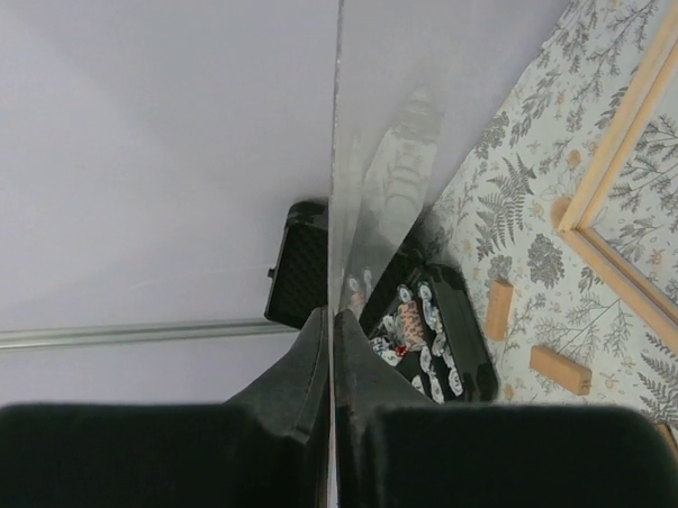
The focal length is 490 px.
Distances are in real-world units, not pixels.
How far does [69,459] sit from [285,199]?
0.689 meters

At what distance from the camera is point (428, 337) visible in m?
0.707

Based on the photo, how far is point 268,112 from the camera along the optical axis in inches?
22.24

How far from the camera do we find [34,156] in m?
0.559

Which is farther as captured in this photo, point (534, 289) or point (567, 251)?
point (534, 289)

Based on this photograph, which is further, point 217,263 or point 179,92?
point 217,263

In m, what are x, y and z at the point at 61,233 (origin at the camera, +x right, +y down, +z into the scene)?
(-0.395, -0.029, 0.684)

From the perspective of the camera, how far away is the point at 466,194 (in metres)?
0.696

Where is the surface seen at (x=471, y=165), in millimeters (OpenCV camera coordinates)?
(184, -122, 678)

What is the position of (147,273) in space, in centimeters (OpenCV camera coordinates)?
(-32.1, 3.3, 81.1)

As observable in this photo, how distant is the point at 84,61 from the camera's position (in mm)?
471

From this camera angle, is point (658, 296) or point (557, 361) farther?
point (557, 361)

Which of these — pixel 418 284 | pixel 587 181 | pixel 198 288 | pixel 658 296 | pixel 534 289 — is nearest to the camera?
pixel 658 296

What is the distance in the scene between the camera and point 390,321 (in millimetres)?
830

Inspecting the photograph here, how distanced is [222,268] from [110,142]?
1.066 feet

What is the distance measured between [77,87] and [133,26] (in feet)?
0.318

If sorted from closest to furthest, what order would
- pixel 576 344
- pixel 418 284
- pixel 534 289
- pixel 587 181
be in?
1. pixel 587 181
2. pixel 576 344
3. pixel 534 289
4. pixel 418 284

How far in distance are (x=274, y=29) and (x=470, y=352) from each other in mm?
453

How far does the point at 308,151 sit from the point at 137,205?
24.7 cm

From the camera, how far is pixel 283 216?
74.3 cm

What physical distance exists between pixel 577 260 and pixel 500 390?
0.213 metres

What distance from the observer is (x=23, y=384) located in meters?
0.888

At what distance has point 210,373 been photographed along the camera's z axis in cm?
98.1
